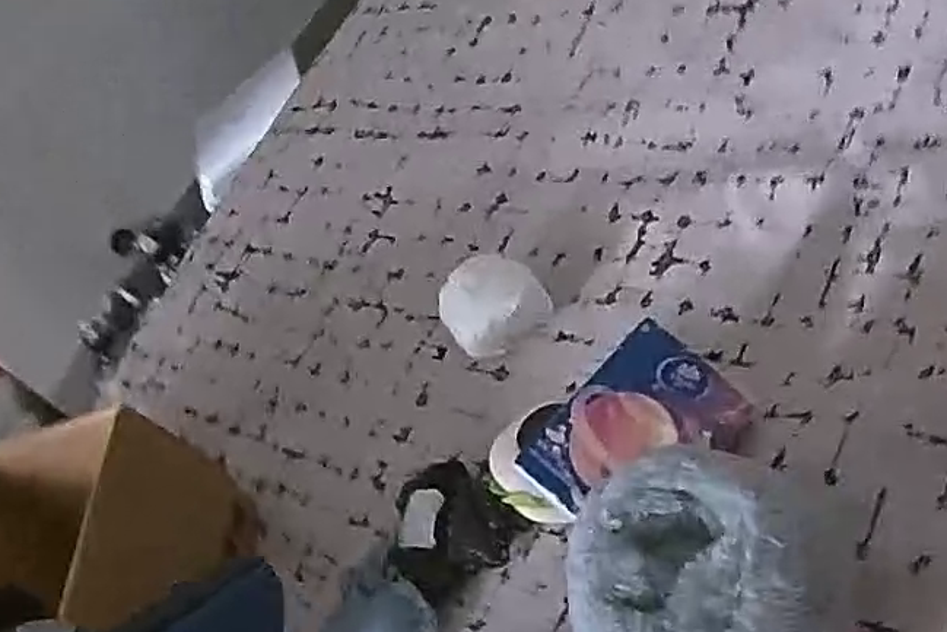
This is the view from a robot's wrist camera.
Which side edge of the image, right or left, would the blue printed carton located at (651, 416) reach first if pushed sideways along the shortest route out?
right
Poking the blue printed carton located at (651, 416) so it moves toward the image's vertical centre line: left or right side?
right
